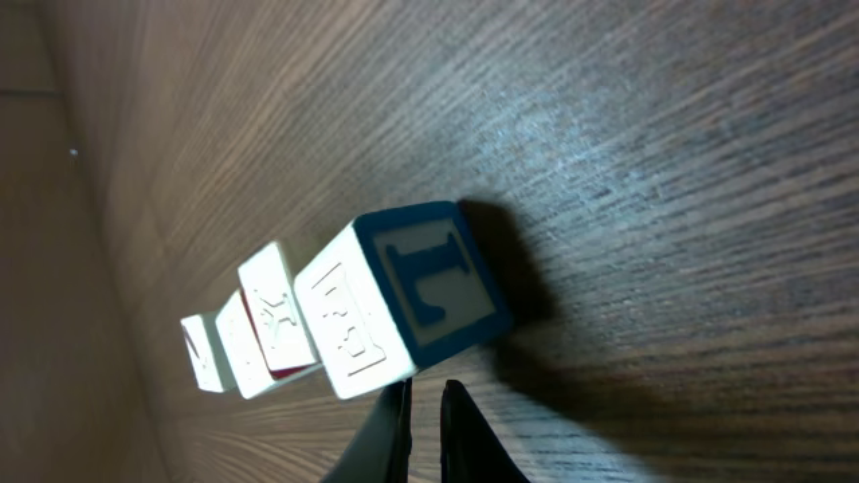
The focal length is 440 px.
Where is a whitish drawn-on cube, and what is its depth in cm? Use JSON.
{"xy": [397, 294], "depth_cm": 7.7}
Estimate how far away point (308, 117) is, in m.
0.137
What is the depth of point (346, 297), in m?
0.083
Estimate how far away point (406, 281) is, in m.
0.079
